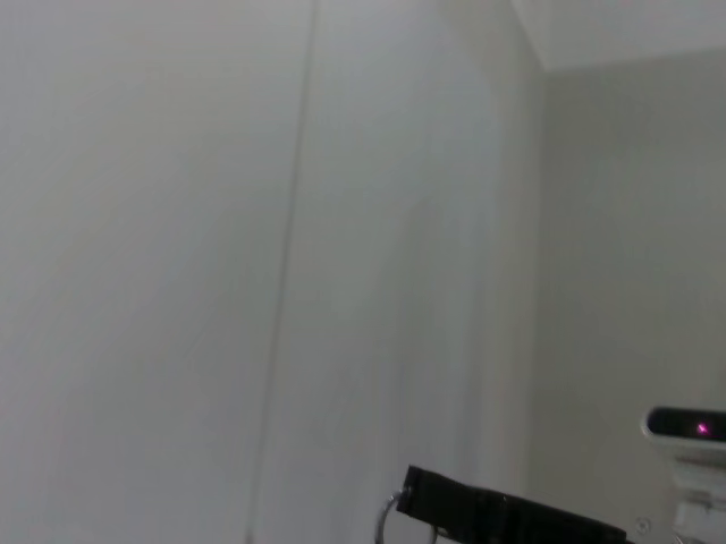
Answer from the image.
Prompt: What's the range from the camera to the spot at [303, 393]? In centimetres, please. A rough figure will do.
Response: 72 centimetres.

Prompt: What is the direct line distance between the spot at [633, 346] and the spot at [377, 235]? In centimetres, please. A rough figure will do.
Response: 89 centimetres.

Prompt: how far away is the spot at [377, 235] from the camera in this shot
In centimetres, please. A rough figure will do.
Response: 89 centimetres.

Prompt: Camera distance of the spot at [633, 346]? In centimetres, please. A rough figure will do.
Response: 153 centimetres.

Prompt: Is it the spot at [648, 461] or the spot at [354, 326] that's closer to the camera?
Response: The spot at [354, 326].

